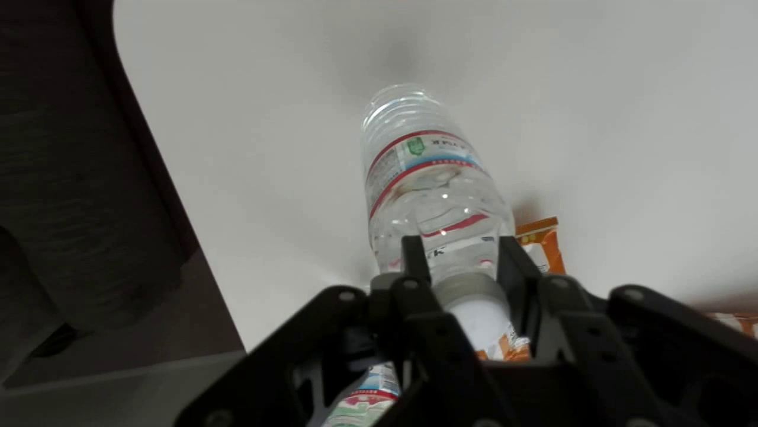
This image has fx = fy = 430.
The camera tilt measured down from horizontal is 66°.
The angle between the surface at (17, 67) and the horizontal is 48°.
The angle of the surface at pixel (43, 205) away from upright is 83°.
